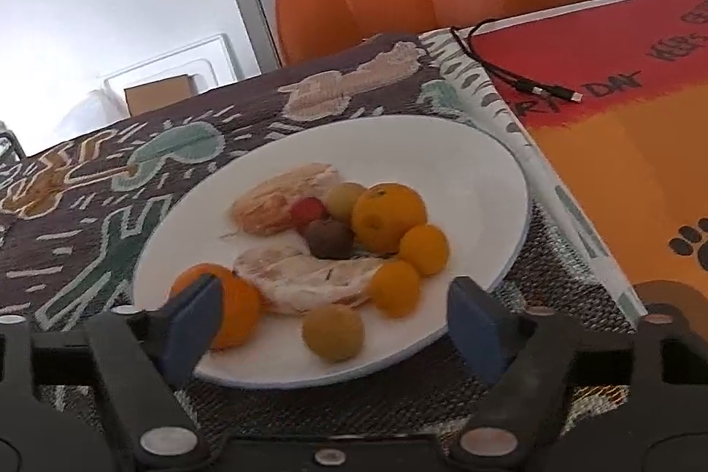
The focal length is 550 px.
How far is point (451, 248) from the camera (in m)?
0.257
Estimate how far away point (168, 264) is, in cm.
28.4
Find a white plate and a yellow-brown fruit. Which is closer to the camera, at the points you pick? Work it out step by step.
White plate: at (461, 153), depth ≈ 29.7 cm
Yellow-brown fruit: at (333, 332), depth ≈ 22.1 cm
Depths: 22.1 < 29.7
Closer: yellow-brown fruit
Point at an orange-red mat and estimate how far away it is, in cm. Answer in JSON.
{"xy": [643, 125], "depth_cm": 33.3}
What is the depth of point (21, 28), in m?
1.687
